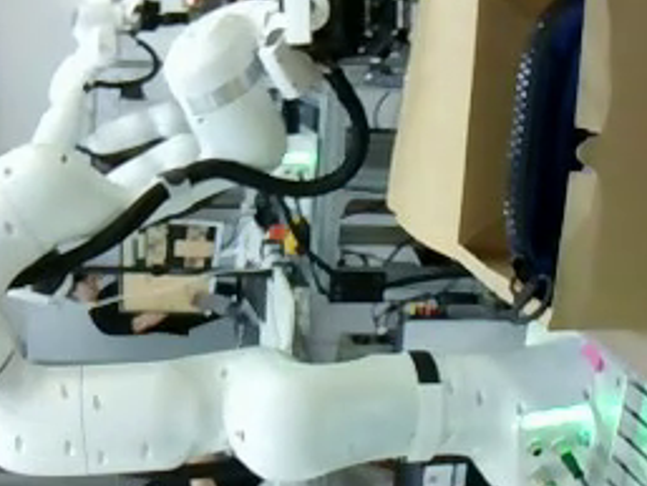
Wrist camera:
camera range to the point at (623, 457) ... 87.9cm
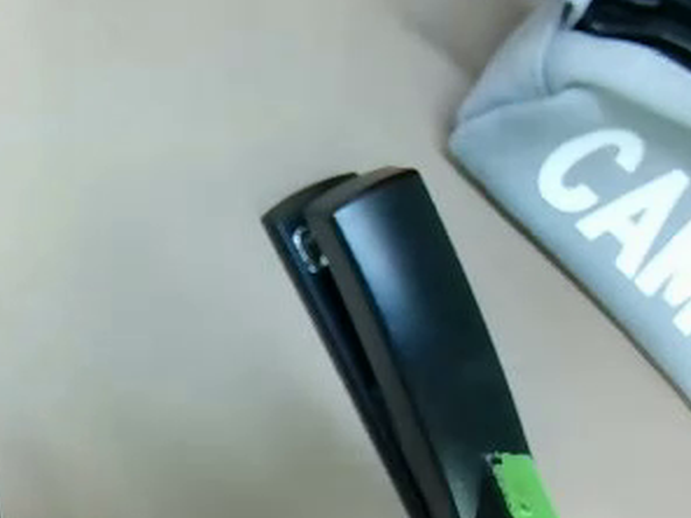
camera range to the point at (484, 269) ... 27.3cm
